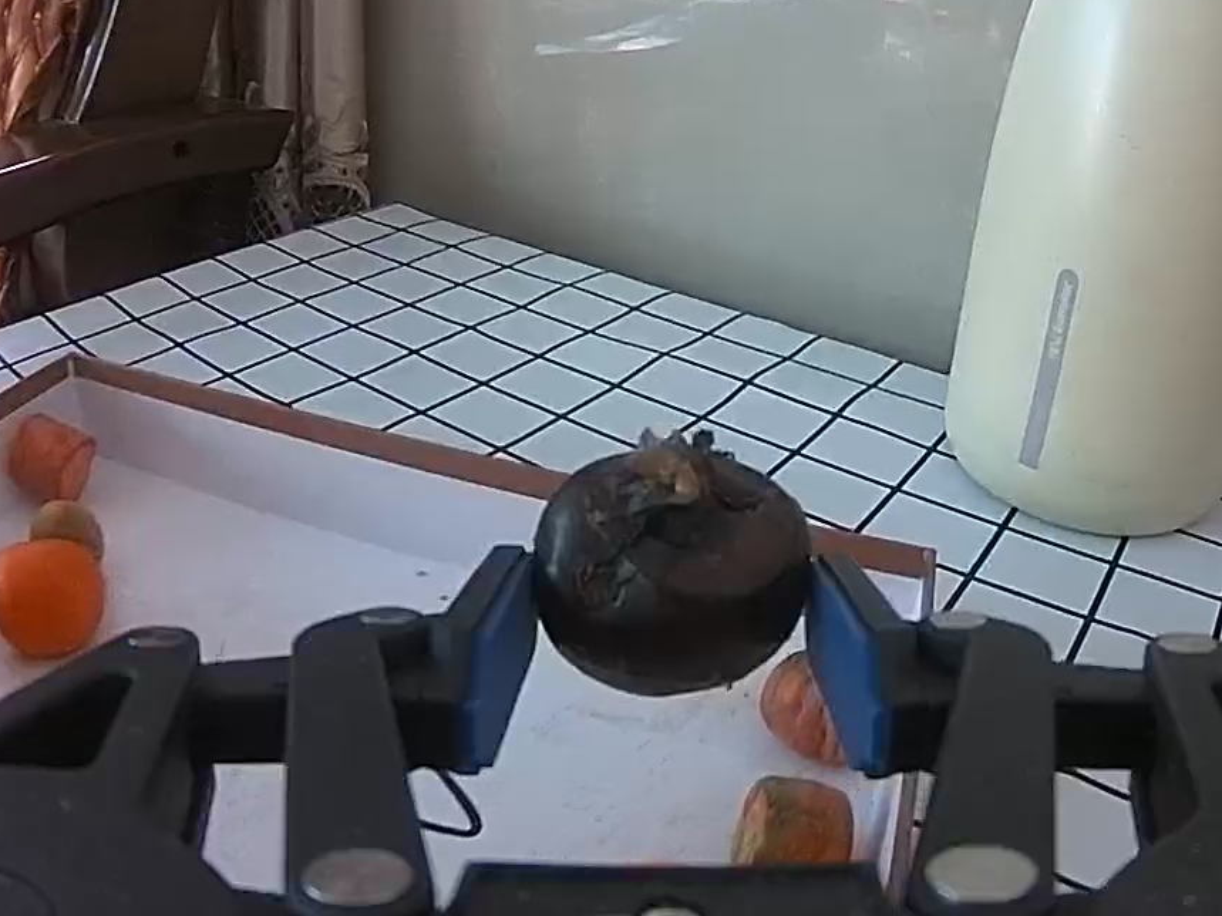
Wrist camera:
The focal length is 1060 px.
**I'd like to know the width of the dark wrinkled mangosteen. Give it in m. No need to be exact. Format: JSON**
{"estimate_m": 0.04}

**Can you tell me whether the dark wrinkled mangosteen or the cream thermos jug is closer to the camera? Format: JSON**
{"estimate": "dark wrinkled mangosteen"}

